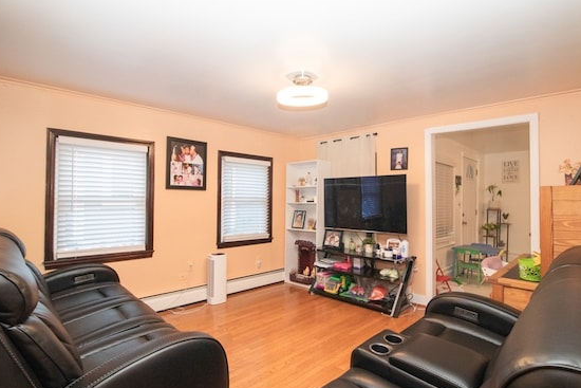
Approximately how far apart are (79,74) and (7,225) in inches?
57.0

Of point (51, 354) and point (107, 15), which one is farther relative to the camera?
point (107, 15)

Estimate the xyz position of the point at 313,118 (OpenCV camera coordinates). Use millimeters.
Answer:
(293, -938, 3940)

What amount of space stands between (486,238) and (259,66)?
5.92 metres

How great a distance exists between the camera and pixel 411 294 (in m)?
3.75

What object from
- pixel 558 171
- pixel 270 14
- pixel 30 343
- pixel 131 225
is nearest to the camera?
pixel 30 343

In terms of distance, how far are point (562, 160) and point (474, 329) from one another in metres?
2.10

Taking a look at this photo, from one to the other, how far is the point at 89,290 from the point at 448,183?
4.93 m

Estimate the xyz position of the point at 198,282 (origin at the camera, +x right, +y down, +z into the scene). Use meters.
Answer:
(-1.13, 1.10, 3.93)

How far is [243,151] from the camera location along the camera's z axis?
4430mm

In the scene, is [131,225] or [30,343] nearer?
[30,343]

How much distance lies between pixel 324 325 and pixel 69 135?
3094 millimetres

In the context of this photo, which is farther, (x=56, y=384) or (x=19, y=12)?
(x=19, y=12)

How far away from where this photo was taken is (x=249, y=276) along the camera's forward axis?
4.46m

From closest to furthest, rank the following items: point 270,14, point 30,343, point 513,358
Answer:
point 513,358
point 30,343
point 270,14

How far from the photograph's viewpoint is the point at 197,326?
3194 millimetres

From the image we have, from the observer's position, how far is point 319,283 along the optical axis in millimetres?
4242

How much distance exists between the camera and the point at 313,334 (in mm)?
2979

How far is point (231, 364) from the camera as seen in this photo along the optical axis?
96.3 inches

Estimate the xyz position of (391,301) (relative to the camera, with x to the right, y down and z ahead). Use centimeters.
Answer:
(117, 124, 355)

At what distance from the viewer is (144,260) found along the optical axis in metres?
3.53

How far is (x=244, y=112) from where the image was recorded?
3699 millimetres

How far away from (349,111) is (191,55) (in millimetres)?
1896
